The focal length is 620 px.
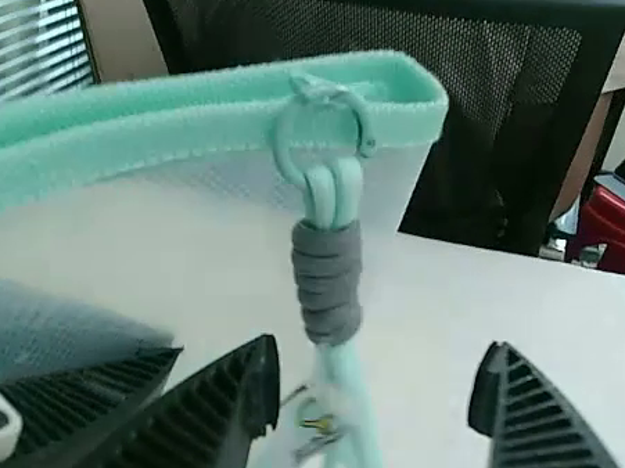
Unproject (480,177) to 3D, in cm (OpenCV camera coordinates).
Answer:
(16.5, -5.5, 61.4)

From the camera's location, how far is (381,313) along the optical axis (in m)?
0.418

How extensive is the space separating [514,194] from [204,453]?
1.894 ft

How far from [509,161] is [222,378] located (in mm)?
527

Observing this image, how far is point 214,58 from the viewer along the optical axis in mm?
651

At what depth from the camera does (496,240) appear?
0.672 metres

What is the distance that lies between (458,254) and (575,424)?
389 mm

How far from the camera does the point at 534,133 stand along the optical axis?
567mm

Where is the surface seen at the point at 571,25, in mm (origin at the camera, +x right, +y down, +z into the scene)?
(195, -157, 479)

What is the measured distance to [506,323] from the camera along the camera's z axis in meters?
0.413

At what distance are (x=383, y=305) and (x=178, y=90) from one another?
12.79 inches

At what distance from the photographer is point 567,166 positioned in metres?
0.587

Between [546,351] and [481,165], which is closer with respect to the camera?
[546,351]

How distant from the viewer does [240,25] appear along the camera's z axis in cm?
59.4

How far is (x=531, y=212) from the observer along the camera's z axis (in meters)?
0.638

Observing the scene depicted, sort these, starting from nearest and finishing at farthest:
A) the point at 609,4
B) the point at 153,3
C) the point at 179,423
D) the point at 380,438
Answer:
1. the point at 179,423
2. the point at 380,438
3. the point at 609,4
4. the point at 153,3

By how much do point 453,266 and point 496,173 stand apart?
0.601ft

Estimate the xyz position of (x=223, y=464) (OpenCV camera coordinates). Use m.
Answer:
(-0.015, 0.038, 0.102)

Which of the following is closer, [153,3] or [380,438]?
[380,438]

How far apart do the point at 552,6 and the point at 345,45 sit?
0.173 m

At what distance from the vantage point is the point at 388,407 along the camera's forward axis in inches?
13.65

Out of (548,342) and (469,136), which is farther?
(469,136)

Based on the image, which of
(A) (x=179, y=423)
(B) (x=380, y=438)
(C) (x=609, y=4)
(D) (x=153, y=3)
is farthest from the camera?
(D) (x=153, y=3)
